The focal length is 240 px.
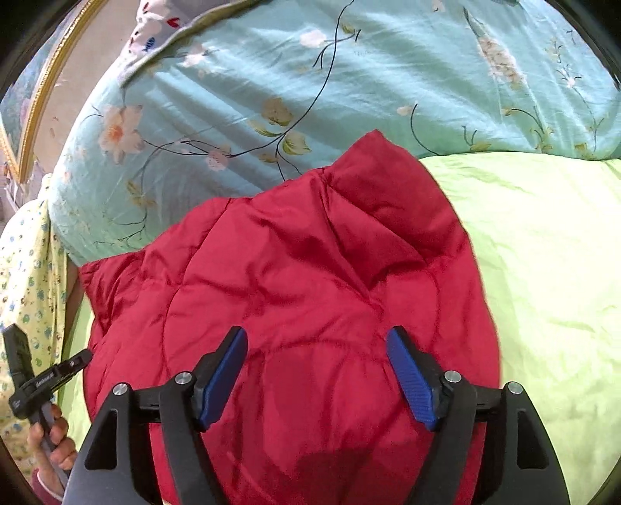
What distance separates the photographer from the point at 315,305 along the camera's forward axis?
131 mm

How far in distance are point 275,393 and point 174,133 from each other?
0.315 meters

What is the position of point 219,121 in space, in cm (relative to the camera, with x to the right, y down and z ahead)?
(-11.3, -17.3, 23.1)

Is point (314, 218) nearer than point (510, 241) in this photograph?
Yes

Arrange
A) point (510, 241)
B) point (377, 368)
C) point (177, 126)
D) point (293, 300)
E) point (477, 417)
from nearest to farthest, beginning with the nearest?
point (477, 417), point (377, 368), point (293, 300), point (510, 241), point (177, 126)

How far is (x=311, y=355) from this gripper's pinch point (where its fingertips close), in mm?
17

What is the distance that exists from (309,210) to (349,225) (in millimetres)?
26

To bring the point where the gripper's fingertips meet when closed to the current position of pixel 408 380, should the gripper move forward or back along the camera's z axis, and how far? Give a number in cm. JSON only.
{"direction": "back", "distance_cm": 4.7}

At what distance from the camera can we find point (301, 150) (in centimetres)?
25.9

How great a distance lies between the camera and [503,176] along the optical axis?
0.645ft

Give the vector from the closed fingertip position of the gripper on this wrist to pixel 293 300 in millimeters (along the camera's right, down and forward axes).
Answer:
(-13, -17, 6)

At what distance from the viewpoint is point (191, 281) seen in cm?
15.2

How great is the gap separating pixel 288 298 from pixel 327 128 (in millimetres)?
201

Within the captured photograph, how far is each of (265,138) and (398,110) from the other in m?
0.156

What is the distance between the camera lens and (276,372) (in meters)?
0.112

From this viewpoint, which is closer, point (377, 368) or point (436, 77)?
point (377, 368)

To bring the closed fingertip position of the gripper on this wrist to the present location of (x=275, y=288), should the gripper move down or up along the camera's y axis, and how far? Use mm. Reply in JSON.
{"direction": "up", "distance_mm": 23}

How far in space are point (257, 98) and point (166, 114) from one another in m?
0.127

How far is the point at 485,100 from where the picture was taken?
0.583 feet

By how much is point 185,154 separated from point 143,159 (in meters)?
0.076

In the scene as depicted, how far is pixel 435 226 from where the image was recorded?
12.9 centimetres

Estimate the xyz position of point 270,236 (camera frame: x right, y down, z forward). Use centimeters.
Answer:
(-2.7, -1.8, 14.8)

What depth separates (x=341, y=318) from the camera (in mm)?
125

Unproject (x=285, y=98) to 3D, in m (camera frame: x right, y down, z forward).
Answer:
(-0.032, -0.182, 0.213)

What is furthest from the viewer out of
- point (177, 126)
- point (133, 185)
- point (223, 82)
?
point (133, 185)

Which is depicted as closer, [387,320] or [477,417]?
[477,417]

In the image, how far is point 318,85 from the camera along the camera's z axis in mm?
202
